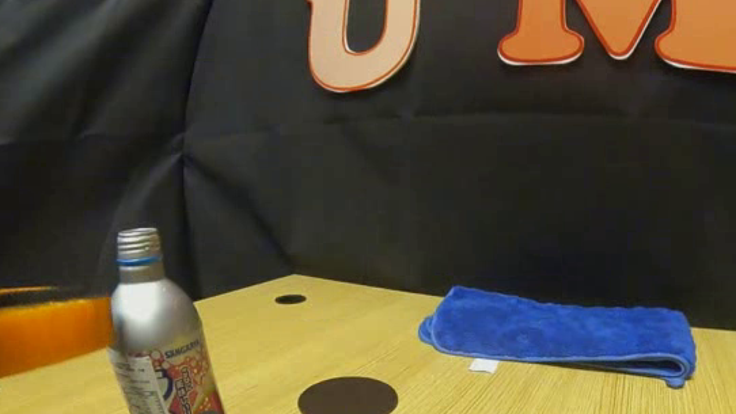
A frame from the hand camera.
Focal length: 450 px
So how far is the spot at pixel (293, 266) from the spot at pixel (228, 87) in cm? 53.0 centimetres
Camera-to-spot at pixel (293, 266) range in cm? 94.6 centimetres
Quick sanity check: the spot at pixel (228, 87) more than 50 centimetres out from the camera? Yes
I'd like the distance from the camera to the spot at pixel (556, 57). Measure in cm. 52.7 centimetres
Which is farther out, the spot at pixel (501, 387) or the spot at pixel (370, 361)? The spot at pixel (370, 361)
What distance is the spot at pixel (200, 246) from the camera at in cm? 100.7 centimetres
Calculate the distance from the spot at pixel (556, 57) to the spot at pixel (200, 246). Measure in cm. 87.5 centimetres
